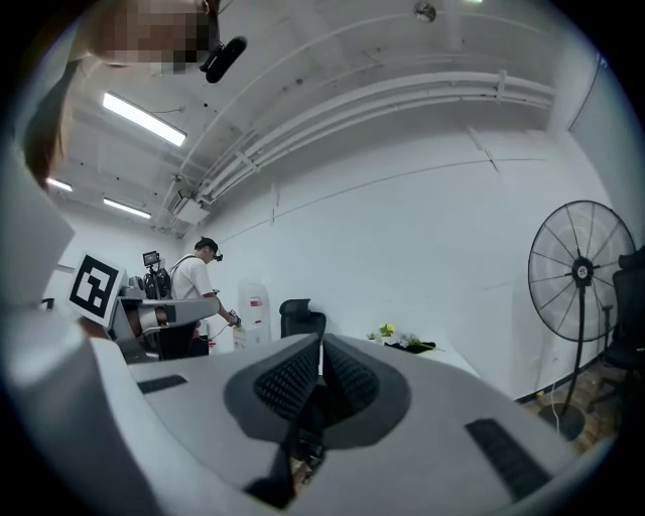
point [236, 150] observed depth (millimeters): 1736
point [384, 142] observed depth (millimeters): 1391
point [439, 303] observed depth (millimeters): 875
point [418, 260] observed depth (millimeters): 1013
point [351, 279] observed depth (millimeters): 1224
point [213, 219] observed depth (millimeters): 2875
